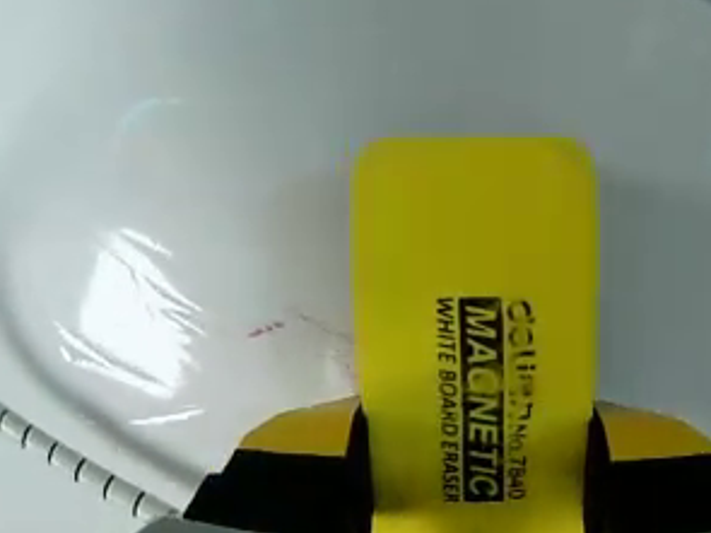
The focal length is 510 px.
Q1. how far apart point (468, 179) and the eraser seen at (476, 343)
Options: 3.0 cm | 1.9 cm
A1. 3.0 cm

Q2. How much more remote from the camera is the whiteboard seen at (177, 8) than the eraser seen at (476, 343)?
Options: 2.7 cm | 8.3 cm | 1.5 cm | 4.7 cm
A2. 4.7 cm

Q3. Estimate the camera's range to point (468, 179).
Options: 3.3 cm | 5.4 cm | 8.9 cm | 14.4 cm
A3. 8.9 cm

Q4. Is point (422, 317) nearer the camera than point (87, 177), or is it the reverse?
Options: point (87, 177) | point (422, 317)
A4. point (422, 317)

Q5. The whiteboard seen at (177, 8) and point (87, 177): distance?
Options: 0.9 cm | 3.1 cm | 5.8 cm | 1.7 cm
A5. 5.8 cm

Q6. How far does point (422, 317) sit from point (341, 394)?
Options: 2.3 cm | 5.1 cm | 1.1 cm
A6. 5.1 cm

